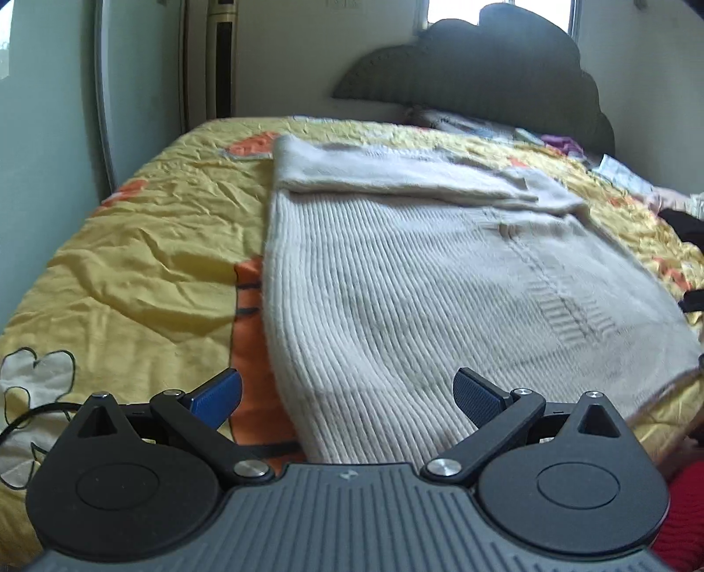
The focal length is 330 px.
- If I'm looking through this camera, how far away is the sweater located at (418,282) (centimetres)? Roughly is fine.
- Roughly 24 cm.
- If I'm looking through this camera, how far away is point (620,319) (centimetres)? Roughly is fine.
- Roughly 23 cm.
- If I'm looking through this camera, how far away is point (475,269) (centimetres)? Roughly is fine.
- Roughly 26 cm.
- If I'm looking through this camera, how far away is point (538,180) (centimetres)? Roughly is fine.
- Roughly 48 cm.
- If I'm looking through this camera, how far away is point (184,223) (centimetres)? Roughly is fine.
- Roughly 29 cm.
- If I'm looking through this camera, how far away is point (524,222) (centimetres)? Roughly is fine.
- Roughly 35 cm.
